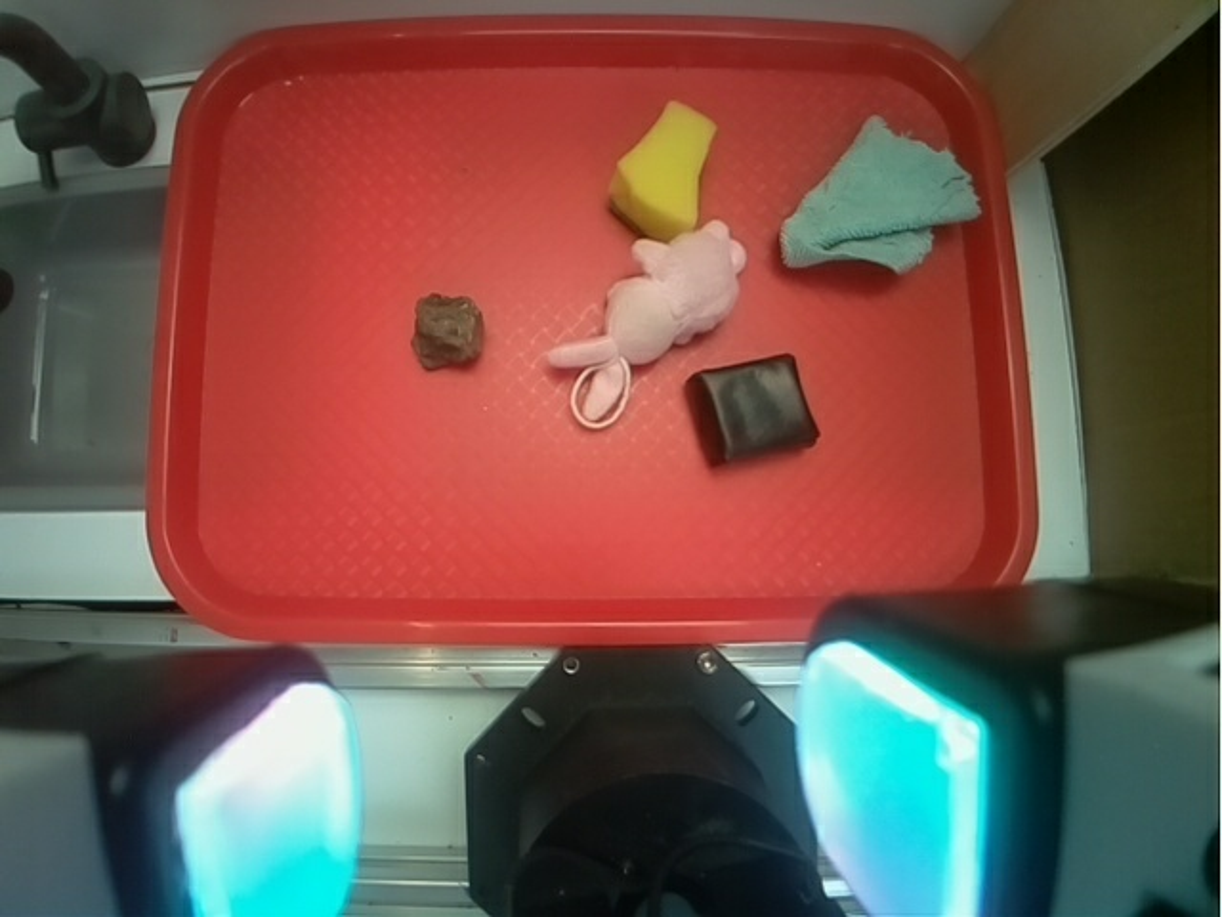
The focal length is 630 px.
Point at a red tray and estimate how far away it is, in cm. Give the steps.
Pixel: (346, 518)
Edges: (159, 331), (1020, 331)
Apparent span = 1020 - 159 = 861 px
Physical span ~ 40.7 cm
Distance from the camera = focal length * physical span / apparent span = 630 * 40.7 / 861 = 29.8 cm
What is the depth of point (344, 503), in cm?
29.2
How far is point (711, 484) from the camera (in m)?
0.294
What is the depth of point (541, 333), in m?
0.298
